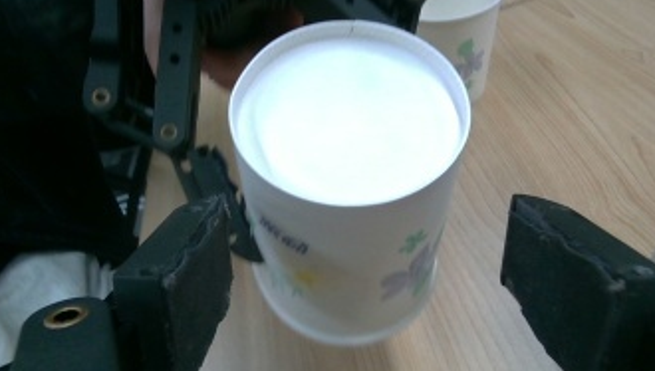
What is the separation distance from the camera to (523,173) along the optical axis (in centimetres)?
28.1

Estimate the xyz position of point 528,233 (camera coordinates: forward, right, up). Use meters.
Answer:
(0.087, 0.041, -0.010)

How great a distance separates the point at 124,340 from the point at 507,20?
432 millimetres

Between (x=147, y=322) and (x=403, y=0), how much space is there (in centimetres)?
13.5

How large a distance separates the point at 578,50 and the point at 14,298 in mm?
454

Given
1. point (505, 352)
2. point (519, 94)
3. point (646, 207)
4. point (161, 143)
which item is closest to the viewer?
point (161, 143)

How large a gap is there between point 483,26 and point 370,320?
22.8 cm

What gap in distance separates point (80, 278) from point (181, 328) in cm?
28.2

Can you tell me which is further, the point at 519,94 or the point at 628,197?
the point at 519,94

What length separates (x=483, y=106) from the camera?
334 millimetres

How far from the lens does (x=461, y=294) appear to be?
0.23 metres

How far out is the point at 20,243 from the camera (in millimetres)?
304

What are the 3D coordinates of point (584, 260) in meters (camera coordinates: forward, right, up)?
(0.071, 0.043, -0.013)

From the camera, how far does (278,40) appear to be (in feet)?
0.40

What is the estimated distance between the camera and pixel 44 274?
0.970ft

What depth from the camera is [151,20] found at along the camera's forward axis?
149 mm

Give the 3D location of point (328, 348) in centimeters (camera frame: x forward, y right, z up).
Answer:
(23.1, 0.1, -8.9)

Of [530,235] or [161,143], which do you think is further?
[161,143]

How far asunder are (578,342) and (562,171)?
0.756 ft

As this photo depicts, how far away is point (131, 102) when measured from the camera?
0.14 m

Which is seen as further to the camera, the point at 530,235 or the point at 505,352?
the point at 505,352

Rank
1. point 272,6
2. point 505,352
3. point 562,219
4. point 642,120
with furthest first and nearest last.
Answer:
1. point 642,120
2. point 505,352
3. point 272,6
4. point 562,219

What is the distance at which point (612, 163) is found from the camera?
0.885 feet
